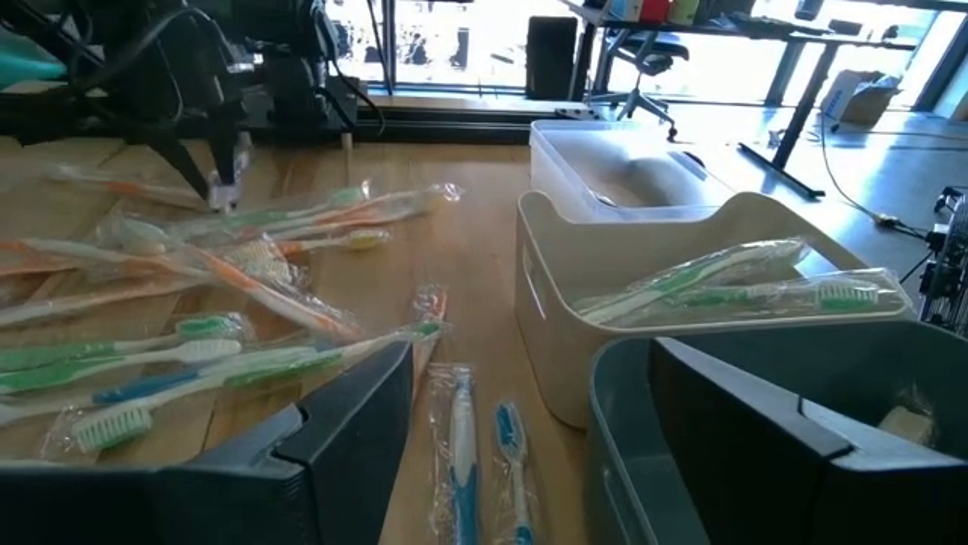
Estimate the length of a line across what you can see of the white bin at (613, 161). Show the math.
Real size ≈ 17.0 cm
Edge pixels: (531, 171), (705, 171)
Size in pixels = 705 - 531 = 174 px
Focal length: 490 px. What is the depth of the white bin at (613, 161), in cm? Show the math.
Depth = focal length · real size / size in pixels = 490 · 17.0 / 174 = 47.9 cm
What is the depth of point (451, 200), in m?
0.455
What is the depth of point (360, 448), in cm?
7.3
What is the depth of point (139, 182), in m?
0.431
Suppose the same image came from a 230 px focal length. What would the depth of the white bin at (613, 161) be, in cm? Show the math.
Depth = focal length · real size / size in pixels = 230 · 17.0 / 174 = 22.5 cm
